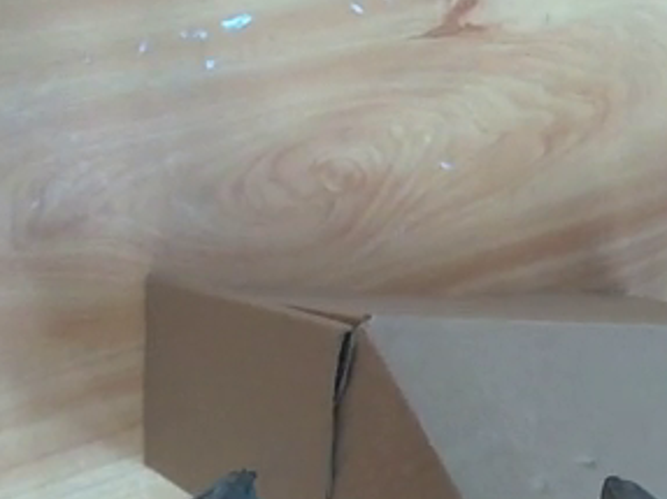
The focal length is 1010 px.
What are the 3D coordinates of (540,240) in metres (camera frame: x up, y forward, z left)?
(0.003, 0.337, -0.070)

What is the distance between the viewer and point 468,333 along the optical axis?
20.1 centimetres

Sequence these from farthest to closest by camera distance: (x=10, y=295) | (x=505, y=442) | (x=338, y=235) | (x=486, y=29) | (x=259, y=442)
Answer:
(x=486, y=29) > (x=338, y=235) > (x=10, y=295) > (x=259, y=442) > (x=505, y=442)

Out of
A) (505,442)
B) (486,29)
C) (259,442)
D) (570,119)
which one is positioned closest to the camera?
(505,442)

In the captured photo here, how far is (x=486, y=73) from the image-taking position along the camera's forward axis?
320 millimetres

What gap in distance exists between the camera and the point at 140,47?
263 millimetres

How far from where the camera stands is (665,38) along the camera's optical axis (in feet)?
1.19

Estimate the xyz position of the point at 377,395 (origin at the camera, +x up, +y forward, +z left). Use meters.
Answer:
(-0.027, 0.185, -0.008)

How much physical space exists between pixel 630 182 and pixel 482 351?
18.4 cm

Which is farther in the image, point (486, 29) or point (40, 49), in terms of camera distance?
point (486, 29)

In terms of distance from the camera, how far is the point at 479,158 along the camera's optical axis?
322 millimetres

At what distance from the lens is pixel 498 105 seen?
324 mm

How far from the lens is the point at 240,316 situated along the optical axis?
0.740 feet

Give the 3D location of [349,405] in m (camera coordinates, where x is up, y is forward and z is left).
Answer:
(-0.030, 0.191, -0.003)

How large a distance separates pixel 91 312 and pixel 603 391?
129mm

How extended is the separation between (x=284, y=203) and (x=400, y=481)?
0.12 metres

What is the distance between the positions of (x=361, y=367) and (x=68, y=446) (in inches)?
4.04

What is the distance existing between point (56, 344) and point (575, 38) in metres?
0.20

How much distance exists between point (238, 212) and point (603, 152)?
14.2 cm

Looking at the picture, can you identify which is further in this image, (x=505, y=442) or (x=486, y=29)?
(x=486, y=29)

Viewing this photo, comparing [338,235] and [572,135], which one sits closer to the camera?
[338,235]

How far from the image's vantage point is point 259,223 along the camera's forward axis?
0.28 metres

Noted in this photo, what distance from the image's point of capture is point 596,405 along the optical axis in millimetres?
200
